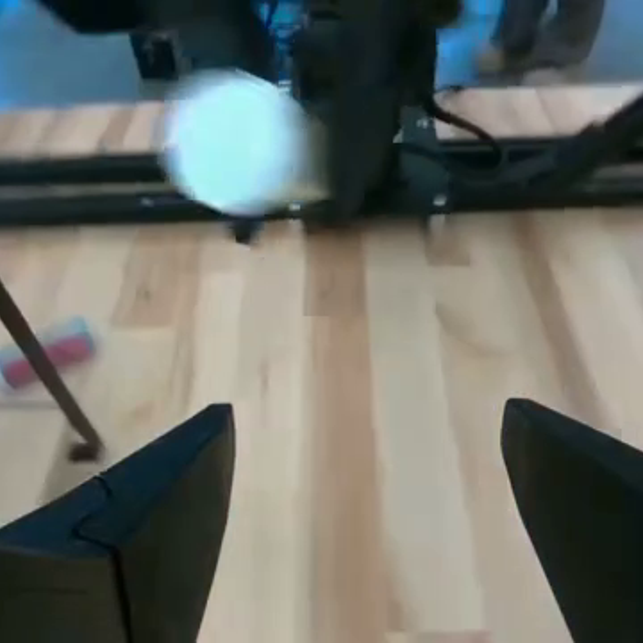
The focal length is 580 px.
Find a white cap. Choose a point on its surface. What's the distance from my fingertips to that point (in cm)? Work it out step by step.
Where the fingertips would meet: at (366, 428), depth: about 11.0 cm
White cap: at (238, 140), depth: about 11.3 cm
Ahead = object depth - fingertip depth = 11.3 - 11.0 = 0.3 cm
Right of the fingertips: about -2.5 cm
Down from the fingertips: about -5.6 cm
Distance = sqrt(ahead^2 + right^2 + down^2) = sqrt(0.3^2 + (-2.5)^2 + (-5.6)^2) = 6.1 cm
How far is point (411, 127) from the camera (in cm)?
46.7
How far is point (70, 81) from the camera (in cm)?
225.2
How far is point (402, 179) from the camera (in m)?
0.434
